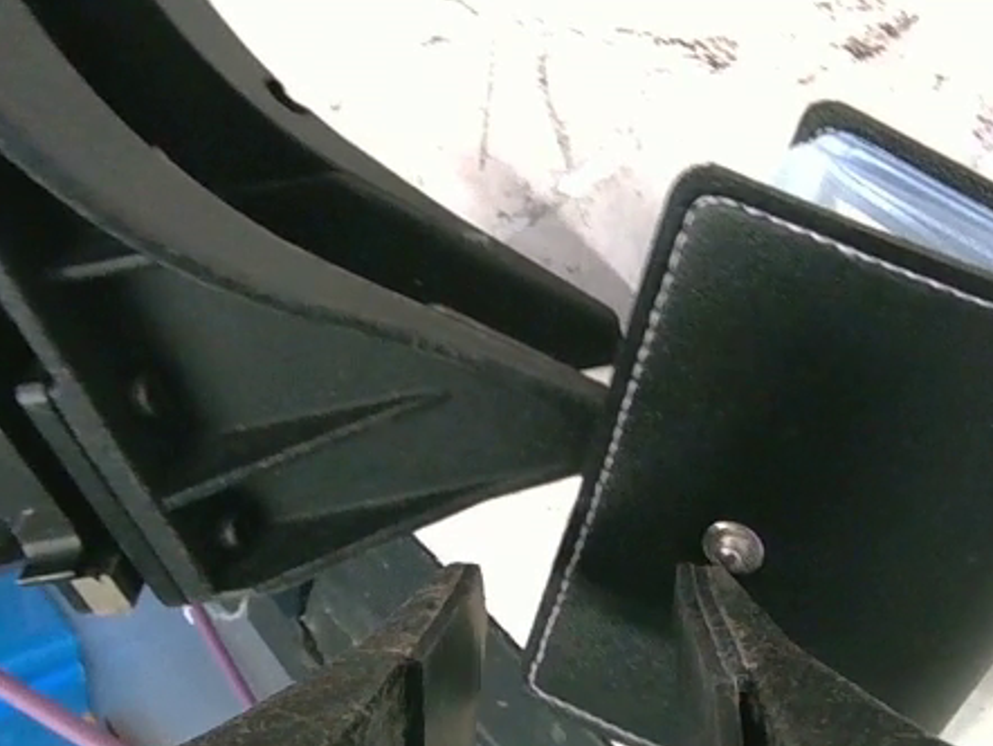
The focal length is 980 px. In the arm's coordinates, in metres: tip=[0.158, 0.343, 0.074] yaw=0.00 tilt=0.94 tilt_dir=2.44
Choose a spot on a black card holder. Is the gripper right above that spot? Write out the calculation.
Black card holder: at (888, 405)
Where the gripper would land: (618, 567)
Error right in the image: about 0.037 m
Error up in the image: about 0.031 m
Image right, in the arm's axes = (cos(yaw), sin(yaw)) = (cos(0.00), sin(0.00)) = (1.000, 0.000)
Image up, in the arm's axes = (-sin(yaw), cos(yaw)) = (0.000, 1.000)
Move = error right * image right + error up * image up = 0.037 * (1.000, 0.000) + 0.031 * (0.000, 1.000) = (0.037, 0.031) m
New position = tip + move = (0.158, 0.343) + (0.037, 0.031) = (0.195, 0.374) m
Length of the move = sqrt(0.037^2 + 0.031^2) = 0.048 m
Lined up (within 0.02 m)? 0.048 >= 0.02, so no
